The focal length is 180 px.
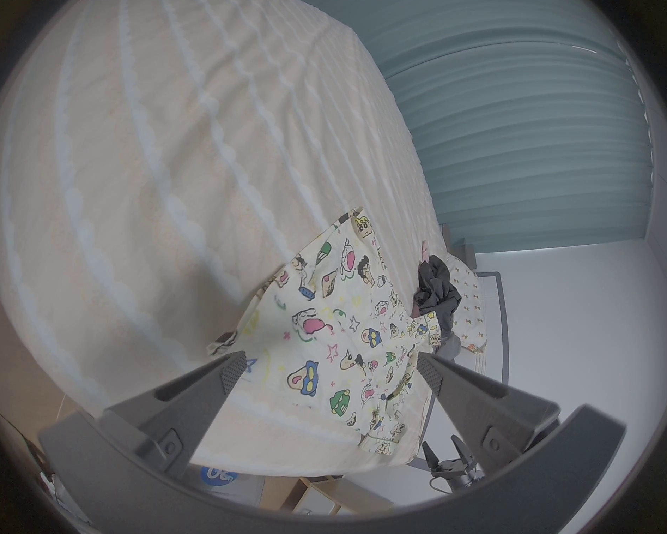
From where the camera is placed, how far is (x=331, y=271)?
0.24 m

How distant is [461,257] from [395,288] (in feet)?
4.61

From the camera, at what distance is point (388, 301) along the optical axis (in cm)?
39.0

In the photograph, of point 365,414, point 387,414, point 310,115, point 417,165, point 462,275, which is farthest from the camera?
point 462,275

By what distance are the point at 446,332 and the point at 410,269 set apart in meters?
0.27

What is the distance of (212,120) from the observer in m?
0.14

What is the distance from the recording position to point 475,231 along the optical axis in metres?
1.45

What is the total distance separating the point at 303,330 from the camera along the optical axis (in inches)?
7.43

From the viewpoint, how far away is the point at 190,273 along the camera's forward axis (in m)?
0.13

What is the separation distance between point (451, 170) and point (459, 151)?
0.16m

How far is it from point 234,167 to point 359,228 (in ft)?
0.70

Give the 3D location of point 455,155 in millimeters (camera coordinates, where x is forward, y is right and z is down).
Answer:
(1062, 902, -813)

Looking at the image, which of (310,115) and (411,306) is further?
(411,306)

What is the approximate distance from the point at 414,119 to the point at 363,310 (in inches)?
56.18

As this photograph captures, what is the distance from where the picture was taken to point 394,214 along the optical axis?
1.638 ft

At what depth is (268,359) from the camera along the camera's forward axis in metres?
0.14

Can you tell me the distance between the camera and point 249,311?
13.9 cm

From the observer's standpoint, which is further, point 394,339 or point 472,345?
point 472,345

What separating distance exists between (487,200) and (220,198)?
5.732 feet

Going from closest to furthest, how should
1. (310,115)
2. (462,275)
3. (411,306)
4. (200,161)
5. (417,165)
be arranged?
(200,161) < (310,115) < (411,306) < (417,165) < (462,275)

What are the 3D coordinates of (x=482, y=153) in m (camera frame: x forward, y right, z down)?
(0.945, 1.069, -0.810)

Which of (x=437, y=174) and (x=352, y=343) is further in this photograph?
(x=437, y=174)

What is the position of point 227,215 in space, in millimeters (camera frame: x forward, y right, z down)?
(159, -103, -50)
